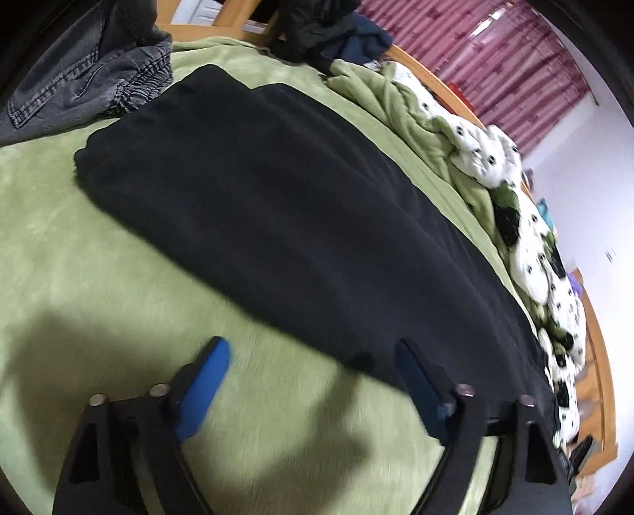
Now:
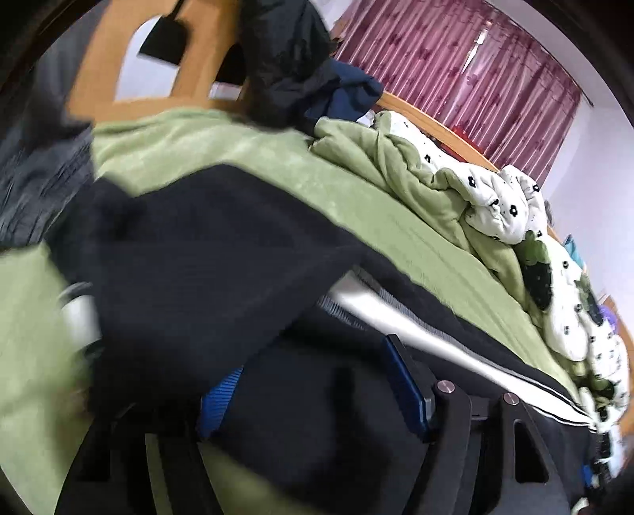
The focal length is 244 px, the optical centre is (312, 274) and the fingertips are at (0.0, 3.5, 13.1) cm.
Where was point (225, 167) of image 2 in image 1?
[284, 85]
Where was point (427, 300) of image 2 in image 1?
[421, 200]
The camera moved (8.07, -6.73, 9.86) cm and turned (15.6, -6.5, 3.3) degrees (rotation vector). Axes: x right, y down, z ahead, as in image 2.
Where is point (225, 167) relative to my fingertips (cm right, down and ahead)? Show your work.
In image 1: (284, 85)
Lens distortion: noticeable, but triangulation still works here
Without the rotation = (284, 85) rotated by (-15.6, 6.5, -3.3) degrees = (307, 176)
Shift in x = 307 - 225 = 82 px
Pixels from centre = 307 - 312 = -5 px
Depth = (focal length × move right - pixels from centre × move ahead) / shift = (244 × 8.07 - (-5) × 9.86) / 82 = (1969.08 - (-49.3)) / 82 = 2018.38 / 82 = 24.6 cm
Right of the camera ≈ -9.9 cm
Down from the camera ≈ -12.2 cm
From the fingertips = (right, down, depth) - fingertips = (-9.9, -12.2, 24.6) - (0.0, 3.5, 13.1) = (-9.9, -15.7, 11.5) cm
If I closed now, would that point be between the fingertips? no
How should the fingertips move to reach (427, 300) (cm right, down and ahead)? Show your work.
In image 1: (421, 200)
Lens distortion: too large to triangulate
Estimated depth ≈ 23.1 cm
Right of the camera ≈ 11.8 cm
Down from the camera ≈ 2.7 cm
From the fingertips = (right, down, depth) - fingertips = (11.8, 2.7, 23.1) - (0.0, 3.5, 13.1) = (11.8, -0.8, 10.0) cm
If I closed now, would that point be between the fingertips? no
